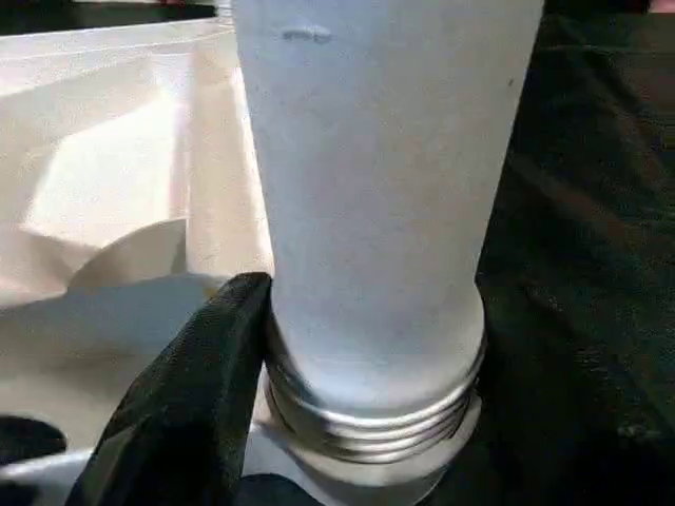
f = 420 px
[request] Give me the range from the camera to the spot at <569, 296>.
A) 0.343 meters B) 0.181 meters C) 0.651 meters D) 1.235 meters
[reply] B)
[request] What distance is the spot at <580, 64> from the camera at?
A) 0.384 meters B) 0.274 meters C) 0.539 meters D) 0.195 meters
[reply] A)
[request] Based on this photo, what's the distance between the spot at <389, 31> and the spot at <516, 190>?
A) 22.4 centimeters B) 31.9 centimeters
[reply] A)
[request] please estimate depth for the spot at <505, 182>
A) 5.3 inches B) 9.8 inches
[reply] B)
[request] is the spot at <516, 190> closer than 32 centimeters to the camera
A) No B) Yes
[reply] B)
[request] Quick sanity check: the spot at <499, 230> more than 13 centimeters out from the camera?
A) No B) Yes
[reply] B)
